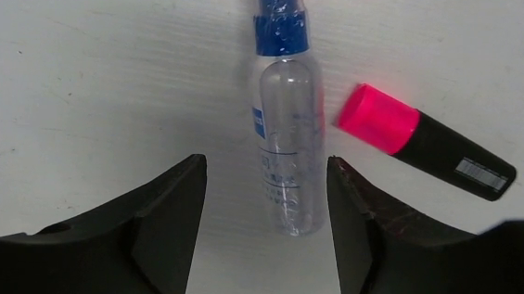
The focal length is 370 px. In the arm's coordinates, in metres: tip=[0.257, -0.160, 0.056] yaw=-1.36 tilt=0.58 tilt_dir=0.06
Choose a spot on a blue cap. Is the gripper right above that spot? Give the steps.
Blue cap: at (281, 26)
Going straight down, the gripper lands at: (262, 147)
Error right in the image ~ 0.008 m
Error up in the image ~ 0.055 m
Image right, in the arm's axes = (cos(yaw), sin(yaw)) = (cos(-1.36), sin(-1.36)) = (0.209, -0.978)
Image up, in the arm's axes = (-sin(yaw), cos(yaw)) = (0.978, 0.209)
Move = error right * image right + error up * image up = 0.008 * (0.209, -0.978) + 0.055 * (0.978, 0.209) = (0.055, 0.004) m
New position = tip + move = (0.257, -0.160) + (0.055, 0.004) = (0.312, -0.156) m
Length of the move = sqrt(0.055**2 + 0.004**2) = 0.055 m
Lined up (within 0.02 m)? 0.055 >= 0.02, so no
